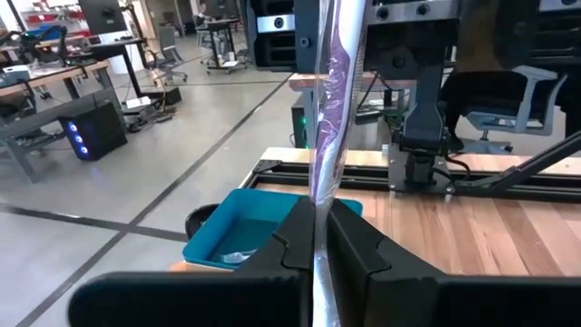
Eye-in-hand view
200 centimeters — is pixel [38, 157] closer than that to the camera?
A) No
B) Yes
A)

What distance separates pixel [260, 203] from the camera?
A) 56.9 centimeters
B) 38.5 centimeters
A)

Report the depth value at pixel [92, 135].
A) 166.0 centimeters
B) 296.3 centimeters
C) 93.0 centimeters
B)

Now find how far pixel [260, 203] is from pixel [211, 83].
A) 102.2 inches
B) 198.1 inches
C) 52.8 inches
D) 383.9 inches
B)

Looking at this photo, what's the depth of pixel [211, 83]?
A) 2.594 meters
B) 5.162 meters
B)

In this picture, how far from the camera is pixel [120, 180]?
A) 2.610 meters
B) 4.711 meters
A)

